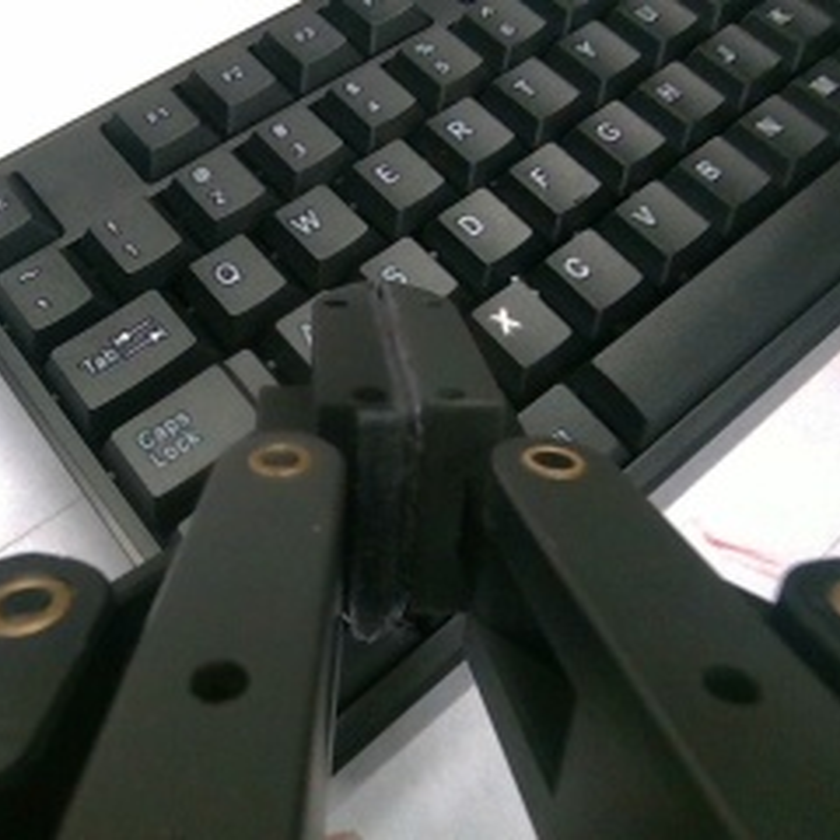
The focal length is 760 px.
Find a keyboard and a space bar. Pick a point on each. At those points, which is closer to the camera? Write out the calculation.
Keyboard: at (659, 176), depth ≈ 15.3 cm
Space bar: at (652, 372), depth ≈ 12.9 cm
Compare the depths: 12.9 < 15.3
Answer: space bar
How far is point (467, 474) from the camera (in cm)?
8.3
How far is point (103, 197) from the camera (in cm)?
14.5
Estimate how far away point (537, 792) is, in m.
0.071
